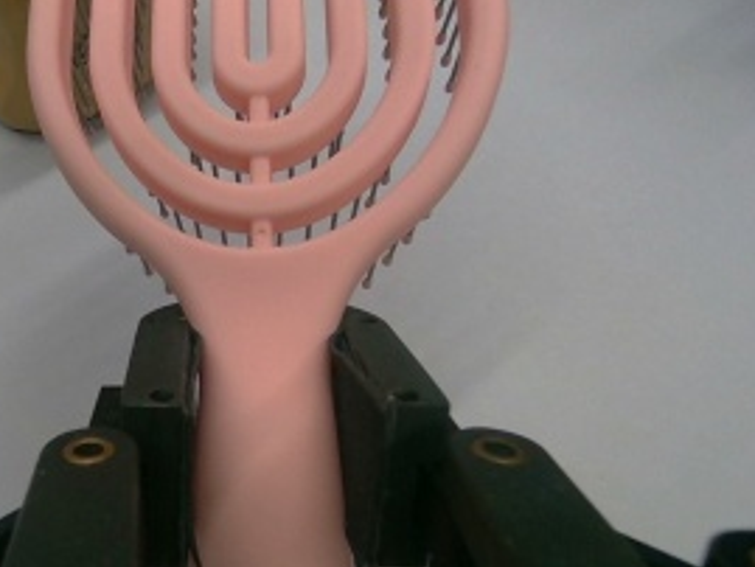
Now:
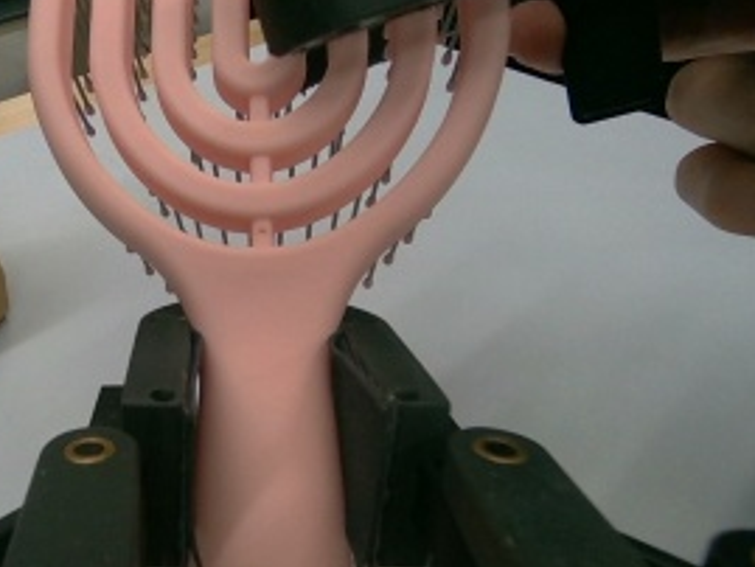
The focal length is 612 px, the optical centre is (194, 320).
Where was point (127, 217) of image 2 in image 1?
moved
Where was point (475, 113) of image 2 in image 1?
moved
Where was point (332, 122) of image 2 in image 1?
moved
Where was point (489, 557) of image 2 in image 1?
on the gripper
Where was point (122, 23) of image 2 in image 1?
moved
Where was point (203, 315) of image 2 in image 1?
moved
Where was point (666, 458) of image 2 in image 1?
out of view
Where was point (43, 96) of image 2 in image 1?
moved
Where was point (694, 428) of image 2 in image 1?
out of view
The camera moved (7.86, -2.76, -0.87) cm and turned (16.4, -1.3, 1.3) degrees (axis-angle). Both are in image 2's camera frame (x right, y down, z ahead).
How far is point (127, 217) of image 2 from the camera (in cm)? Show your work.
In image 1: it moved, so can't triangulate
Depth ≈ 8.1 cm
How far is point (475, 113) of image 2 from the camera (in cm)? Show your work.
In image 1: it moved, so can't triangulate
Depth ≈ 7.8 cm
